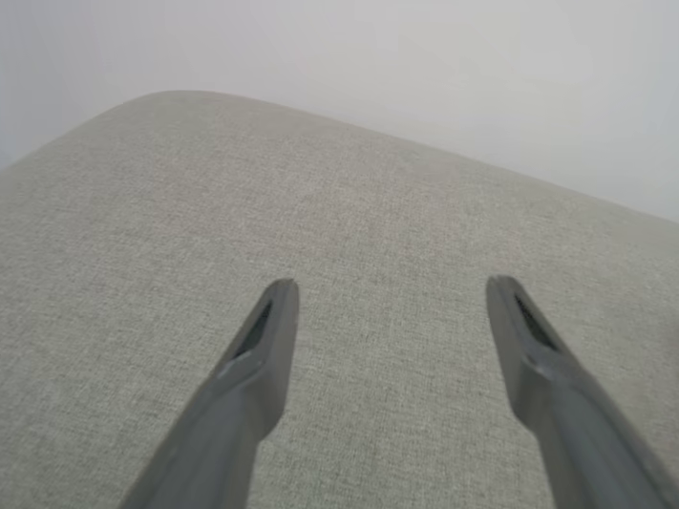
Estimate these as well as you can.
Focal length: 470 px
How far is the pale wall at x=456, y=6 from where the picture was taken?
21.5 in.
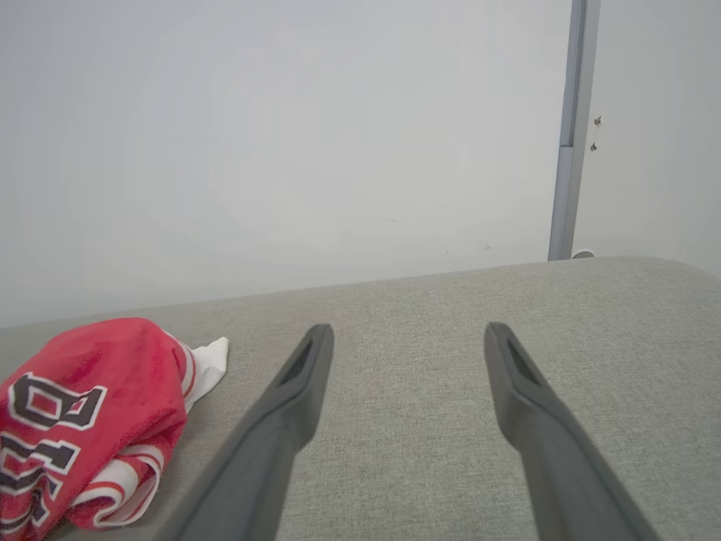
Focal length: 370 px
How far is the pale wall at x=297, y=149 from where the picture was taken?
21.9 in.
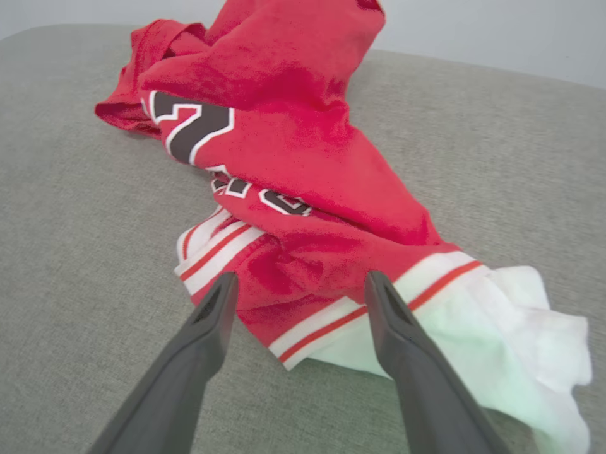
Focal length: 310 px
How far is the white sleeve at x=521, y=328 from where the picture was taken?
5.4 in.
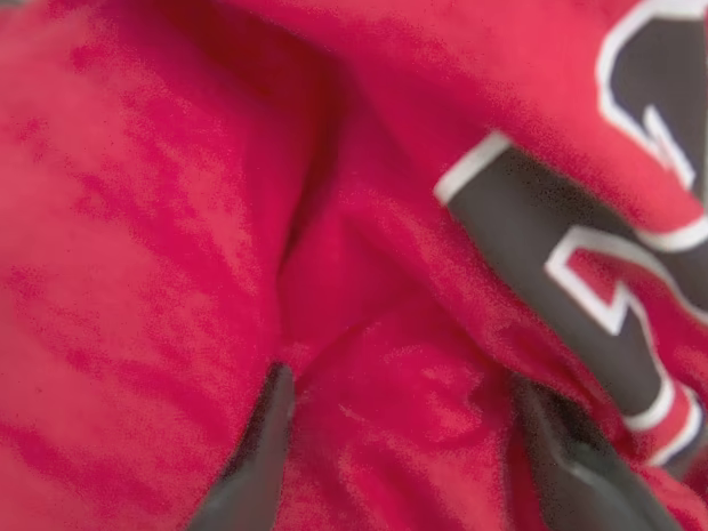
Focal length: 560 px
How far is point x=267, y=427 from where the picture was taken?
3.4 in.
